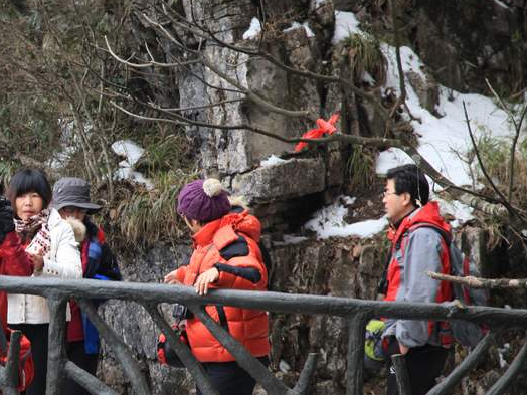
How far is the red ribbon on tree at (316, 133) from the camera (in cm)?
1438.7
